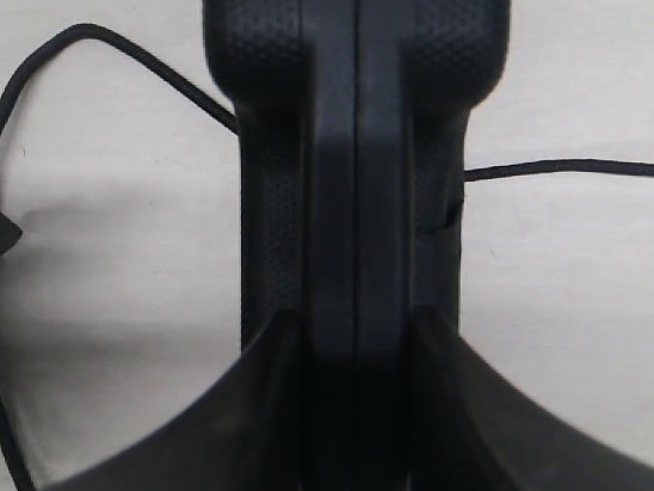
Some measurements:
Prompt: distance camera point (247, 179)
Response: 13.5 cm

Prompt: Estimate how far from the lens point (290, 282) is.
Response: 13.4 cm

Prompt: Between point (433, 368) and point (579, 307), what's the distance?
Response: 25.7 cm

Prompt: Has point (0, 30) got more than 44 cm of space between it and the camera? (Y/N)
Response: N

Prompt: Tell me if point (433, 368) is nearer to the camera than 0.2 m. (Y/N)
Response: Y

